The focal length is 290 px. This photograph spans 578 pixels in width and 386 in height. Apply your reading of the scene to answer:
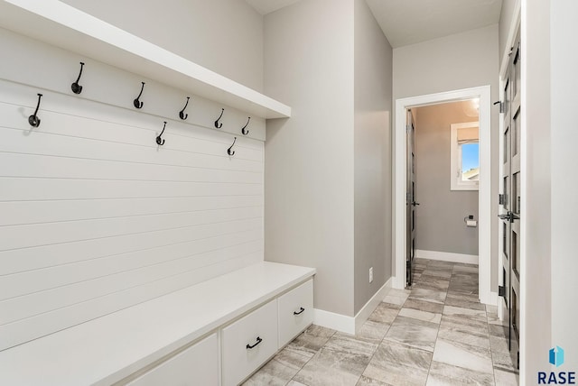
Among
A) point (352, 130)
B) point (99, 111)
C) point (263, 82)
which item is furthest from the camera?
point (263, 82)

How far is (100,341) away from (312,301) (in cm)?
156

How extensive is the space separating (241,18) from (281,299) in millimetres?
2266

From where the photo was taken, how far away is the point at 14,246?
3.98 feet

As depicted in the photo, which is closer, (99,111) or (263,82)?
(99,111)

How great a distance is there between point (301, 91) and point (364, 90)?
540mm

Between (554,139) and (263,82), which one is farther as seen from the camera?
(263,82)

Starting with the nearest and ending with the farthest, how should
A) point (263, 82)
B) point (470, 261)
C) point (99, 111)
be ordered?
point (99, 111)
point (263, 82)
point (470, 261)

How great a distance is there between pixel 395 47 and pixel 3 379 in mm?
3963

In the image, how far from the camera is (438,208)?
4.69 meters

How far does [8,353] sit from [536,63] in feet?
7.90

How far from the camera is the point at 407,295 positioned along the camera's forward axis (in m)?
3.15

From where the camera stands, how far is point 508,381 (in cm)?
172

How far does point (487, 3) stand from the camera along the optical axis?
2.55m

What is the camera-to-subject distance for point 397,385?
5.53ft

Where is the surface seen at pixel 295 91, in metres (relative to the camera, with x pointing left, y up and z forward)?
(-0.06, 0.87, 2.52)

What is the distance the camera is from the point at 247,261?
2.49 m

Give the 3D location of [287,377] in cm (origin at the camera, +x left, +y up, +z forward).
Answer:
(1, -110, 176)

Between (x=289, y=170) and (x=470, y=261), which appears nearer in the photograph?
(x=289, y=170)

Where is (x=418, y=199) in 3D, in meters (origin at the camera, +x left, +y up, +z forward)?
(-2.14, -0.11, 4.86)

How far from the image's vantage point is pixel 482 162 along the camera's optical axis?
294 cm

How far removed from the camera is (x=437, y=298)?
3.07 metres

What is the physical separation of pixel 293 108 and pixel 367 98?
0.66m
